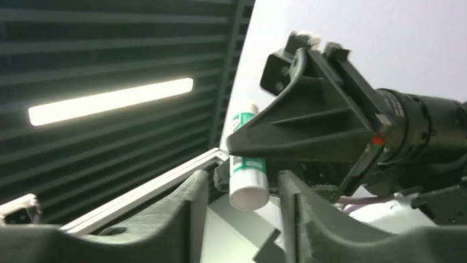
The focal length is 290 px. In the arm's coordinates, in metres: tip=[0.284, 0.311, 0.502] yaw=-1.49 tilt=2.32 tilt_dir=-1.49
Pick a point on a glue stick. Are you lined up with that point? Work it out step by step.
Glue stick: pixel (248, 172)
Where the gripper would land, going straight down: (249, 200)
Offset right in the image ≈ 0.006 m
Offset up in the image ≈ -0.012 m (measured in the arm's xy plane; from this camera angle, the point appears above the landing spot)
Image right, in the arm's axes = (cos(yaw), sin(yaw)) = (cos(-1.49), sin(-1.49)) = (0.081, -0.997)
Image up, in the arm's axes = (-sin(yaw), cos(yaw)) = (0.997, 0.081)
Move = offset right * image right + offset up * image up = 0.006 * (0.081, -0.997) + (-0.012) * (0.997, 0.081) = (-0.011, -0.007) m
New position = tip + move = (0.284, 0.311) + (-0.011, -0.007) = (0.273, 0.304) m
Length of the move = sqrt((-0.011)^2 + (-0.007)^2) = 0.013 m
Lined up (within 0.02 m)? 0.013 < 0.02, so yes
